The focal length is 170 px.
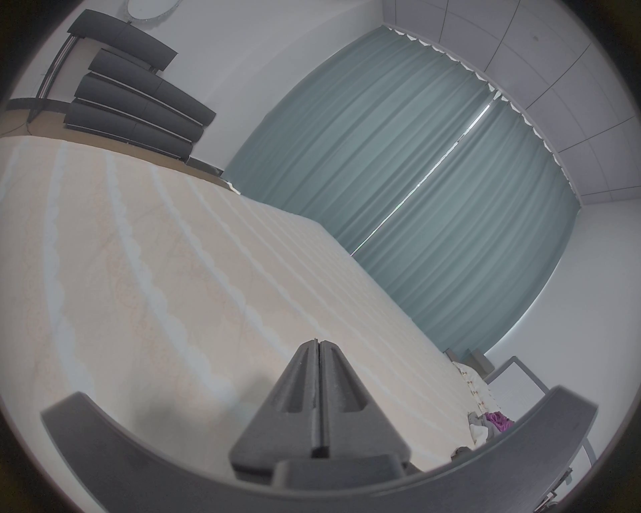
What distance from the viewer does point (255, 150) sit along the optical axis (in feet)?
5.18

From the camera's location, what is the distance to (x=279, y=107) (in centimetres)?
144.3

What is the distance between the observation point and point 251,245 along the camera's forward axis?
0.28 meters

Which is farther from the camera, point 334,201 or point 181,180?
point 334,201

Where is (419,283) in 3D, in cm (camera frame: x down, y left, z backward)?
(22.1, -83.8, -132.7)

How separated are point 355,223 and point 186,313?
1.41 m

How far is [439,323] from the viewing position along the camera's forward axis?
4.315ft

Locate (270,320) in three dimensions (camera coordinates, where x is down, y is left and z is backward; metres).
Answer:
(0.072, 0.057, -0.185)

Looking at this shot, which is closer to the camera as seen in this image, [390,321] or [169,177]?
[169,177]

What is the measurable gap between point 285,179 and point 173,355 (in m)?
1.68

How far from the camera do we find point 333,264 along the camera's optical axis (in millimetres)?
593

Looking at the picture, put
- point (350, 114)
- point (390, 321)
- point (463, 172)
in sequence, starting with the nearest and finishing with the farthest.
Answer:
point (390, 321), point (463, 172), point (350, 114)

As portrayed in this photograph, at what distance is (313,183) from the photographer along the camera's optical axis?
148.3 centimetres

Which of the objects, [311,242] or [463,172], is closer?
[311,242]

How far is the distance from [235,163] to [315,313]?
6.597 ft

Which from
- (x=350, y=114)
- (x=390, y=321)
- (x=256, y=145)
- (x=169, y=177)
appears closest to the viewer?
(x=169, y=177)

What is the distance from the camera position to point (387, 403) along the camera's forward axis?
198 mm

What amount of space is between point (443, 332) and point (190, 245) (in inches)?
73.47

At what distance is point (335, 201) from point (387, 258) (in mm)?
650

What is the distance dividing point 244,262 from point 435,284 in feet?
5.03

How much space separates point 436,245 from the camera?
1.25 meters

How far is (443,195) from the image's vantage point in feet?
3.89

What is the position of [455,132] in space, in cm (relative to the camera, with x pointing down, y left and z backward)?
(-109.0, -117.8, -105.6)
